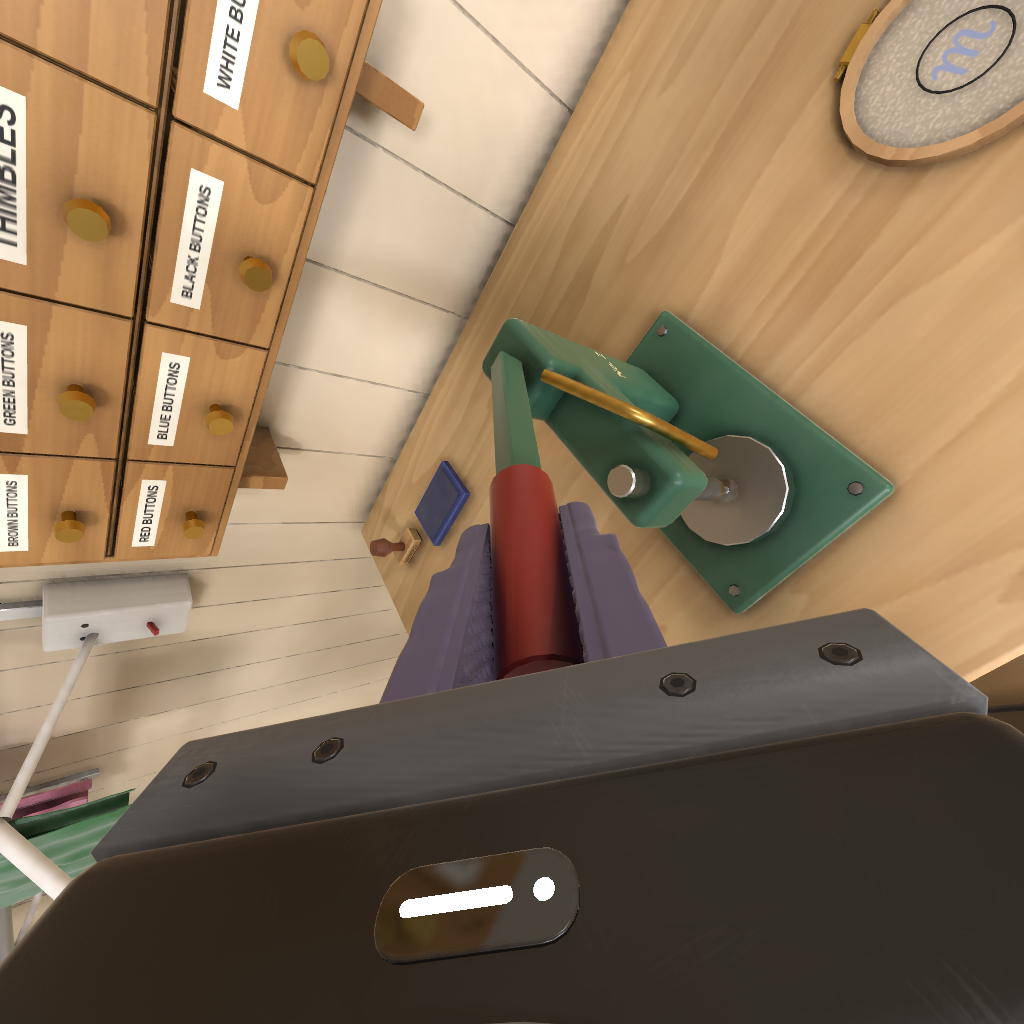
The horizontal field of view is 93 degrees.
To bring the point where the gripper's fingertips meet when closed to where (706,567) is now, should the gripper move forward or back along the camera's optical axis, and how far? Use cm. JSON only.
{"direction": "forward", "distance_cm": 20.9}

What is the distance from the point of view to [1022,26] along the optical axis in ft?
0.917

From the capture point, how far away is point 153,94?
10.57 inches

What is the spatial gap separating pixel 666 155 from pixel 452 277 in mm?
276

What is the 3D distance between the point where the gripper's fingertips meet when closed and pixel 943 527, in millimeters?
291

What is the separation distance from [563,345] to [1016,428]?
0.893 feet

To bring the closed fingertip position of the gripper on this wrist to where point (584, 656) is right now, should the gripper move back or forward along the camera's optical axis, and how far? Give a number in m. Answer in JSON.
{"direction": "back", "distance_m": 0.091}

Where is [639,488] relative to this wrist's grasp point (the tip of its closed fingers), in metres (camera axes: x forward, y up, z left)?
(0.076, 0.024, -0.062)

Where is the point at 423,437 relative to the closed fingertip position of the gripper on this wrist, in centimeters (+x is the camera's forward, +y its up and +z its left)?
(52.7, 12.2, 13.8)

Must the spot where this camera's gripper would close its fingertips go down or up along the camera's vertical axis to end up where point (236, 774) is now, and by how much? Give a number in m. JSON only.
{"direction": "down", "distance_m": 0.027}

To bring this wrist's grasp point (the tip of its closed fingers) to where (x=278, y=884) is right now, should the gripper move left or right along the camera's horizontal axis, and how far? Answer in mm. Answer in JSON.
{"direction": "left", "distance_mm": 32}

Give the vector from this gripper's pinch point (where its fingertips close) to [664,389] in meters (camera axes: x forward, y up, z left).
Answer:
(0.226, 0.116, -0.123)

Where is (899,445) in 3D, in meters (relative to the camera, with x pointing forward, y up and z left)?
(0.320, 0.044, -0.257)

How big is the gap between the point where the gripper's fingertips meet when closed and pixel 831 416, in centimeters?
28.7

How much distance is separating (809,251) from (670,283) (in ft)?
0.364

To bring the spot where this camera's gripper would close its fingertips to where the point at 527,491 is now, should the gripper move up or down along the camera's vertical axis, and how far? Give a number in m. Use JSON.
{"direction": "up", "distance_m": 0.019}

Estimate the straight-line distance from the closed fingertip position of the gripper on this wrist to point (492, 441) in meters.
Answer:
0.433

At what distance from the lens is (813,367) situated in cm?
35.6

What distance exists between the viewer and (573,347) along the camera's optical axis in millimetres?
342

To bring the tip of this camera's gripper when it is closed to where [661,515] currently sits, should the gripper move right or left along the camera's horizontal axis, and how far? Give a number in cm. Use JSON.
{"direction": "right", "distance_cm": 7.8}
